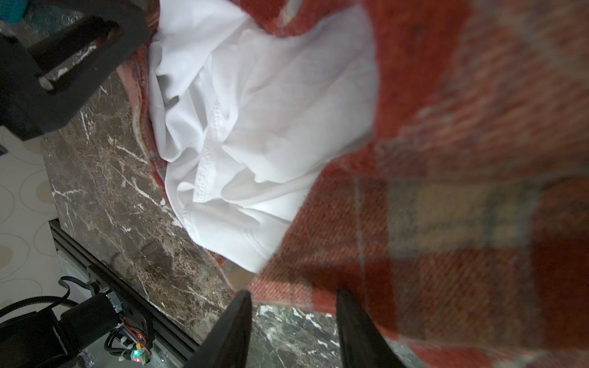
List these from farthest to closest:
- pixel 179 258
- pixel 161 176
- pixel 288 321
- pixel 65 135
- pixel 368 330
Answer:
pixel 65 135 > pixel 179 258 > pixel 288 321 > pixel 161 176 > pixel 368 330

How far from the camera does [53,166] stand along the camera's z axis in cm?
40.3

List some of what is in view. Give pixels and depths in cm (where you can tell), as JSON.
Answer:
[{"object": "black rail", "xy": [128, 287], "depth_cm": 35.3}, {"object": "plaid hem", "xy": [447, 223]}]

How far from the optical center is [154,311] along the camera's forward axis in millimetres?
322

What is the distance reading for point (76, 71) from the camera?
111mm

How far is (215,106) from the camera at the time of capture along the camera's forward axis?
0.126 meters

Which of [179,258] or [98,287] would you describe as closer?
[179,258]

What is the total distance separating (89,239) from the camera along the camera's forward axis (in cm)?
39.4

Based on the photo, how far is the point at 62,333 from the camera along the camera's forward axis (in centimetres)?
29.4

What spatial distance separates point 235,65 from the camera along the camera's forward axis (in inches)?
4.26

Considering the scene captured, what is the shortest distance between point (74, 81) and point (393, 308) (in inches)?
7.41

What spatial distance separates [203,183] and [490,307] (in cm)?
14.7

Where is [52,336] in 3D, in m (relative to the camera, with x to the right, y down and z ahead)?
(-0.332, 0.198, 0.282)

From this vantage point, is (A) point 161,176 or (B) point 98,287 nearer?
(A) point 161,176

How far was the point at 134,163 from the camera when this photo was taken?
0.851 ft

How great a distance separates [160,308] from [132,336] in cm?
10.9

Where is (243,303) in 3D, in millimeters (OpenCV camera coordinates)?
(-21, 46, 83)

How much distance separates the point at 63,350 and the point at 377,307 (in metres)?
0.441
